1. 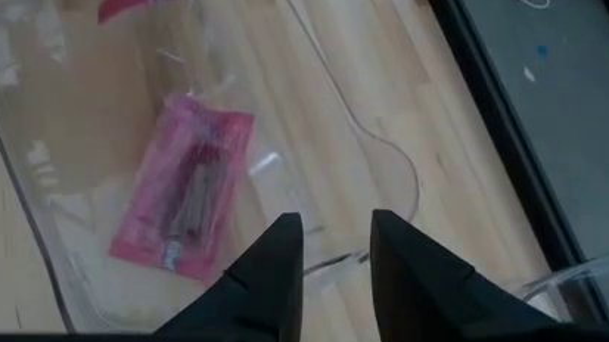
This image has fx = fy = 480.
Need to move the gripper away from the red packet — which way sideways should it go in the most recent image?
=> Right.
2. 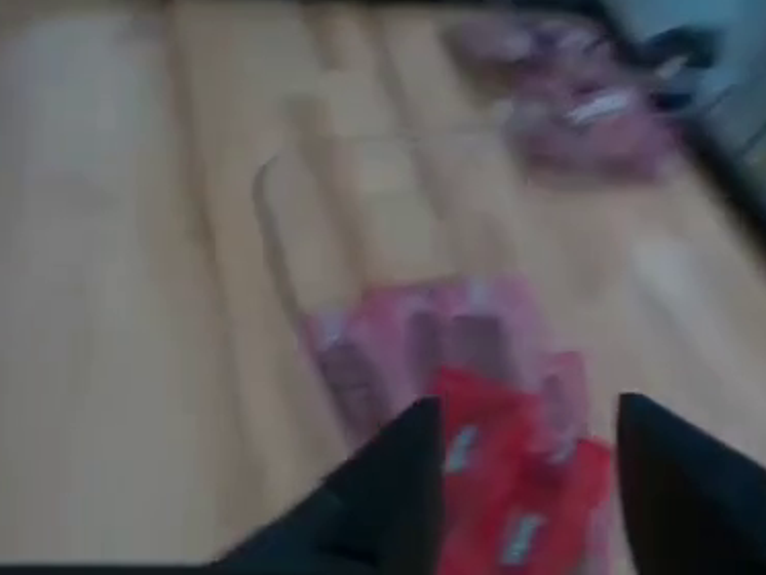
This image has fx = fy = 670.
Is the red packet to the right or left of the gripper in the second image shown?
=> Right.
